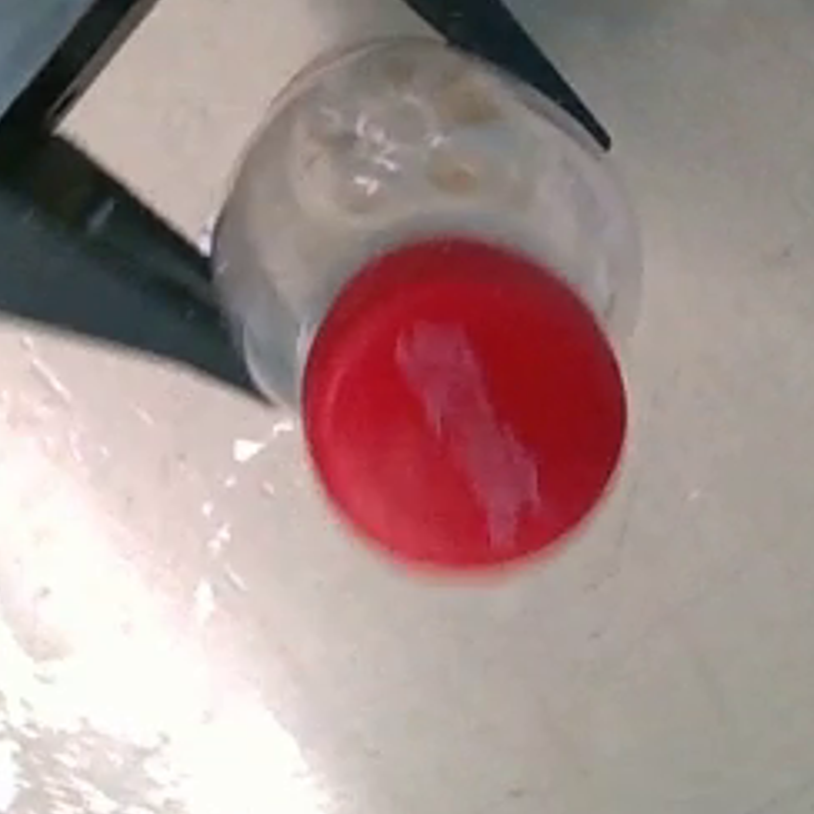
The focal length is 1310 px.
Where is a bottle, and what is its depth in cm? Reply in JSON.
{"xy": [438, 311], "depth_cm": 12.7}
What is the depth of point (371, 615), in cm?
36.7
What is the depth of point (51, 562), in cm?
37.1
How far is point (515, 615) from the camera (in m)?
0.365
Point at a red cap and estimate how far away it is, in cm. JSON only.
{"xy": [462, 378], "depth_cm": 12.7}
